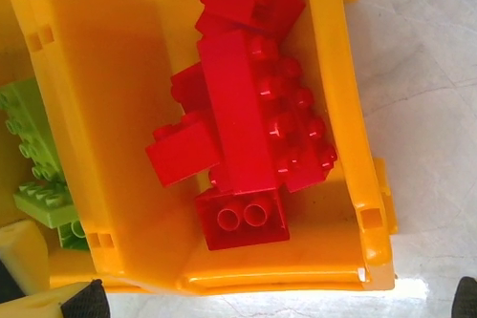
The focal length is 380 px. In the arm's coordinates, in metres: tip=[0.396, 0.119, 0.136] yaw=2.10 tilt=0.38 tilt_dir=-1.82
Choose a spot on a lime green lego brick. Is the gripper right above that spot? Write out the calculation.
Lime green lego brick: pixel (20, 99)
Where the gripper would land: (338, 180)
Gap right in the picture ≈ -0.178 m
Gap up in the picture ≈ 0.046 m
Picture right, in the arm's axes = (cos(yaw), sin(yaw)) = (cos(2.10), sin(2.10)) = (-0.505, 0.863)
Picture up, in the arm's axes = (-sin(yaw), cos(yaw)) = (-0.863, -0.505)
Move = gap right * picture right + gap up * picture up = -0.178 * (-0.505, 0.863) + 0.046 * (-0.863, -0.505) = (0.050, -0.177) m
Target = tip + move = (0.396, 0.119) + (0.050, -0.177) = (0.446, -0.058) m
Length of the move = sqrt(0.050^2 + (-0.177)^2) = 0.184 m
Lined up (within 0.02 m)? 0.184 >= 0.02, so no
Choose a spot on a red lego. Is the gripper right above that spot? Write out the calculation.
Red lego: pixel (236, 220)
Where the gripper would land: (338, 180)
Gap right in the picture ≈ -0.053 m
Gap up in the picture ≈ -0.021 m
Picture right, in the arm's axes = (cos(yaw), sin(yaw)) = (cos(2.10), sin(2.10)) = (-0.505, 0.863)
Picture up, in the arm's axes = (-sin(yaw), cos(yaw)) = (-0.863, -0.505)
Move = gap right * picture right + gap up * picture up = -0.053 * (-0.505, 0.863) + (-0.021) * (-0.863, -0.505) = (0.045, -0.035) m
Target = tip + move = (0.396, 0.119) + (0.045, -0.035) = (0.441, 0.084) m
Length of the move = sqrt(0.045^2 + (-0.035)^2) = 0.057 m
Lined up (within 0.02 m)? 0.057 >= 0.02, so no
